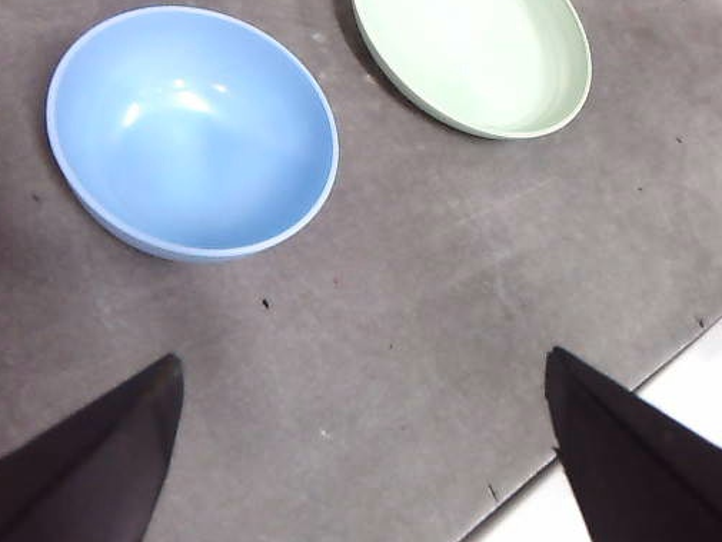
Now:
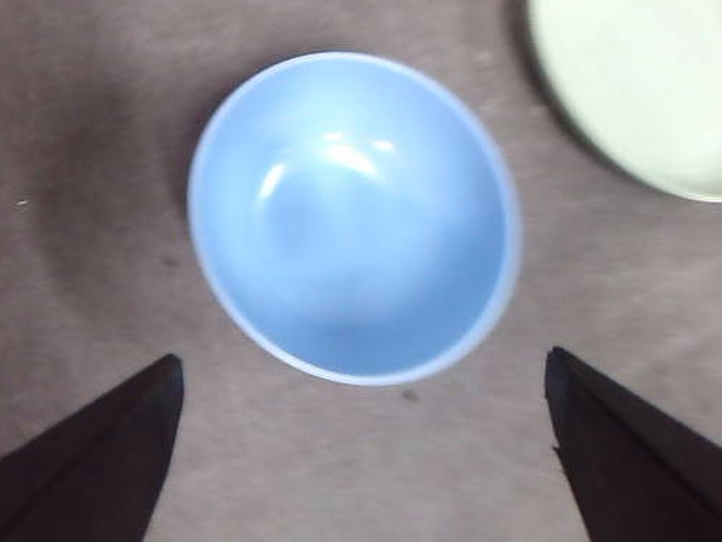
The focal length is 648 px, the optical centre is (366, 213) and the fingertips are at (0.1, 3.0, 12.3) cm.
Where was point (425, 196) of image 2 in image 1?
[261, 132]
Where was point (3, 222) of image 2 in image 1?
out of view
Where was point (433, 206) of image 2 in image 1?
[270, 139]
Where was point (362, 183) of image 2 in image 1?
[207, 123]
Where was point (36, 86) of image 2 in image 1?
out of view
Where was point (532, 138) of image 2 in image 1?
[364, 98]
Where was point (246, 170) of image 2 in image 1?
[101, 108]
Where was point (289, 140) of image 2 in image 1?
[139, 85]
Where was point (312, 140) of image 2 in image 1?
[160, 86]
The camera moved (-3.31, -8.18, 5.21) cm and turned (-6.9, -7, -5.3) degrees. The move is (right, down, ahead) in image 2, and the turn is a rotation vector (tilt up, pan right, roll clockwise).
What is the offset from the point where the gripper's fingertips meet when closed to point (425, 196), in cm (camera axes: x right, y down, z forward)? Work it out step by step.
In image 1: (261, 132)
Lens distortion: small
Corrected for the turn = (261, 132) rotated by (6.9, 7, 5.3) degrees = (351, 47)
Disparity in y = 47 - 196 = -149 px
Pixels from centre = 47 - 213 = -166 px
Depth = (focal length * move down - pixels from centre * move ahead) / disparity = (648 * (-8.18) - (-166) * 5.21) / (-149) = (-5300.64 - (-864.86)) / (-149) = -4435.78 / (-149) = 29.8 cm
Right of the camera = (x - centre x) * depth / focal length = (425 - 366) * 29.8 / 648 = 2.7 cm
Down from the camera = (y - centre y) * depth / focal length = (196 - 213) * 29.8 / 648 = -0.8 cm
Offset = (right, down, depth) - fingertips = (2.7, -0.8, 29.8) - (0.1, 3.0, 12.3) = (2.6, -3.8, 17.5) cm
Would the fingertips close on that exact spot? no
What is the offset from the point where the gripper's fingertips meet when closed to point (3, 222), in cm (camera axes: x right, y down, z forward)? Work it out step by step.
In image 1: out of view, so can't triangulate
Depth by eye ~ 26.8 cm
Right of the camera = (x - centre x) * depth / focal length = (3 - 366) * 26.8 / 648 = -15.0 cm
Down from the camera = (y - centre y) * depth / focal length = (222 - 213) * 26.8 / 648 = 0.4 cm
Offset = (right, down, depth) - fingertips = (-15.0, 0.4, 26.8) - (0.1, 3.0, 12.3) = (-15.1, -2.6, 14.5) cm
Would the fingertips close on that exact spot? no
